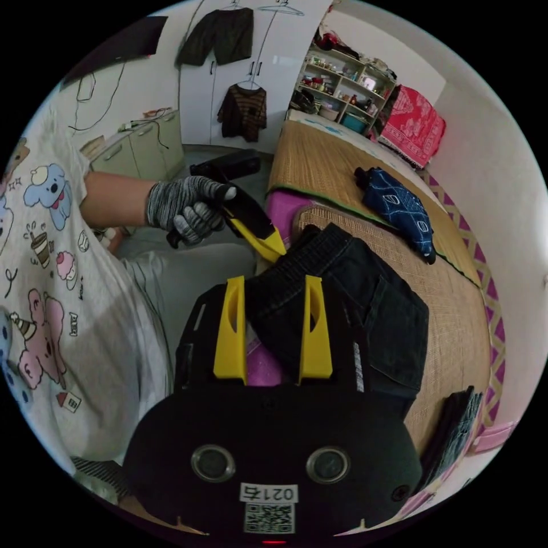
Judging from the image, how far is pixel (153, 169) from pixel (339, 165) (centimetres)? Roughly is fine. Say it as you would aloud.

one hundred sixty centimetres

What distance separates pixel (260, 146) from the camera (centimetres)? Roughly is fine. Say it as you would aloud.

one hundred seventy centimetres

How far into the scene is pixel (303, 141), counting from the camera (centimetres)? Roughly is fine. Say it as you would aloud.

sixty-one centimetres

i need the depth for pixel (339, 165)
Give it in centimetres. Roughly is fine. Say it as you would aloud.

fifty-six centimetres

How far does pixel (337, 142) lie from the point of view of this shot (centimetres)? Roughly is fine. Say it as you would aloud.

seventy-eight centimetres

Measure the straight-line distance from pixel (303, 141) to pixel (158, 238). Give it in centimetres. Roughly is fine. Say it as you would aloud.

one hundred twenty-seven centimetres

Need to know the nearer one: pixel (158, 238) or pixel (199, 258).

pixel (199, 258)

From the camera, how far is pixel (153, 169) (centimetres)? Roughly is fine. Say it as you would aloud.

one hundred five centimetres

